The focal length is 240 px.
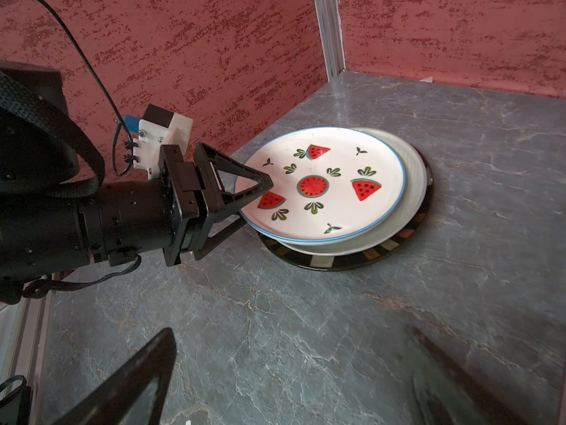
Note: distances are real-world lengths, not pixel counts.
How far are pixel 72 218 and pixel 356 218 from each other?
0.779ft

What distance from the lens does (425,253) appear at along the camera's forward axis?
24.4cm

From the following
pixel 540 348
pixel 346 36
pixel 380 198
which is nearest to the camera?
pixel 540 348

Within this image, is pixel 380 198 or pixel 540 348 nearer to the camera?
pixel 540 348

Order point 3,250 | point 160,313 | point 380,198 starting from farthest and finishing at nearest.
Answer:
point 160,313 → point 380,198 → point 3,250

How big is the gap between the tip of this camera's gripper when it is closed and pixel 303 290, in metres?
0.17

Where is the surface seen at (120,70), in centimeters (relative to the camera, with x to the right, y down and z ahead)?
(-26.1, -21.2, 37.7)

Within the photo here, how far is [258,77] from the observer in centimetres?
51.0

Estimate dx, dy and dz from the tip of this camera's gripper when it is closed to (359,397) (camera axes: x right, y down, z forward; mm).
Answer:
(61, 88, 96)

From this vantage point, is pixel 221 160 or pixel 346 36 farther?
pixel 346 36

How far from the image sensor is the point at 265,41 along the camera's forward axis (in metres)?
0.49

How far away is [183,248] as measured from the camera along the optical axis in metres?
0.21

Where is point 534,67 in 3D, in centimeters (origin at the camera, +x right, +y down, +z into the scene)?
(35.4, -19.1, 33.0)

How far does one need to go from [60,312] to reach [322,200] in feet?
1.39

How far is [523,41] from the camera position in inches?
12.71

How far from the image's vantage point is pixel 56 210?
15.3 cm

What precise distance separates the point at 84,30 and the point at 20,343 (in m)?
0.43

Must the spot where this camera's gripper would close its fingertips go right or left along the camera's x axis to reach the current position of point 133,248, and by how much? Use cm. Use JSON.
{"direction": "left", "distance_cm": 11.3}

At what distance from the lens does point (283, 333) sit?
241 millimetres

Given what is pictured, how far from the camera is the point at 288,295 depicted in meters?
0.26

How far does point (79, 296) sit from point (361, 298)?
0.42 m

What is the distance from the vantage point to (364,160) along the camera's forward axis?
12.10 inches

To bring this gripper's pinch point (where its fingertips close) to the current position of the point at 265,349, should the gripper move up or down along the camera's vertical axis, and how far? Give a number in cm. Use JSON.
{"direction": "down", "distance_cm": 7.7}

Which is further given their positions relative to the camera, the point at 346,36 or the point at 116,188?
the point at 346,36

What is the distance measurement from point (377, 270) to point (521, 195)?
6.58 inches

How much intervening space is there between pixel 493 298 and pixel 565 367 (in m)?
0.05

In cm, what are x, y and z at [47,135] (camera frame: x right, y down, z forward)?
(-13.2, -4.1, 13.3)
